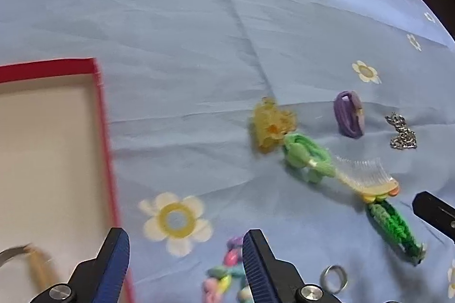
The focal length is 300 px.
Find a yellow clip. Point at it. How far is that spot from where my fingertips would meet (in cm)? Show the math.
Where the fingertips would meet: at (185, 238), depth ≈ 13.1 cm
Yellow clip: at (272, 123), depth ≈ 23.7 cm
Ahead = object depth - fingertip depth = 23.7 - 13.1 = 10.6 cm
Right of the fingertips ≈ 7.2 cm
Down from the fingertips ≈ -6.6 cm
Straight-line distance = sqrt(ahead^2 + right^2 + down^2) = sqrt(10.6^2 + 7.2^2 + (-6.6)^2) = 14.4 cm
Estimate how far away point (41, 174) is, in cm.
19.8
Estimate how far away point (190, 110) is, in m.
0.25
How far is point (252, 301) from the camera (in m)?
0.18
